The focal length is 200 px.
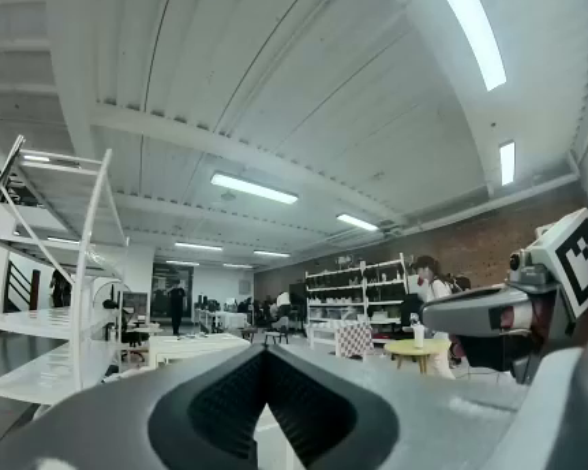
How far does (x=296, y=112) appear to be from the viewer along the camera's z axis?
1.808 m

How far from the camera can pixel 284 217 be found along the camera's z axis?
436.2 centimetres

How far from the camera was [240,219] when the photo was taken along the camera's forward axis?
406.8 centimetres

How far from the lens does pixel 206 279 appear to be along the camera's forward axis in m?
5.106

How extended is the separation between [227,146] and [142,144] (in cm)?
101.5

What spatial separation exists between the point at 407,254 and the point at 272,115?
4.028 m

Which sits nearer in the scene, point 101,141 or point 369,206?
point 101,141

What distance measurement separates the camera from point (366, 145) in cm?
232.0

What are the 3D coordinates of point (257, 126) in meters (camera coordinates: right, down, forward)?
(-0.346, -1.105, 1.928)

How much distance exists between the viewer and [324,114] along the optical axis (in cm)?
184.4

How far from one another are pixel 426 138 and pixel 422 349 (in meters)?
2.223

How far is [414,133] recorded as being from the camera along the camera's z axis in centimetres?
209.7

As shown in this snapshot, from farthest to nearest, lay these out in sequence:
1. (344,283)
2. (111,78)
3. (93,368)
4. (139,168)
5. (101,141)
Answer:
(344,283) → (139,168) → (101,141) → (111,78) → (93,368)

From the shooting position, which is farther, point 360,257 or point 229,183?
point 360,257

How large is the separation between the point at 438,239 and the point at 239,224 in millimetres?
4212

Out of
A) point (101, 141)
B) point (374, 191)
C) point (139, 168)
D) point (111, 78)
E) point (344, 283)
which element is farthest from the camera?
point (344, 283)

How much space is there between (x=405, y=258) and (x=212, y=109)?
4.444m

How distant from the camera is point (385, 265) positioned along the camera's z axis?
439.5 cm

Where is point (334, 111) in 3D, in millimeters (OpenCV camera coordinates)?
(416, -1169, 1816)

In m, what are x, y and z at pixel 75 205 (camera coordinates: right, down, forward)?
(-1.574, -0.235, 0.999)

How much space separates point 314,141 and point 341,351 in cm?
272.0

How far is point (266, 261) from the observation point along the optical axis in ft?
18.384

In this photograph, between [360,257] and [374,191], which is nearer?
[374,191]
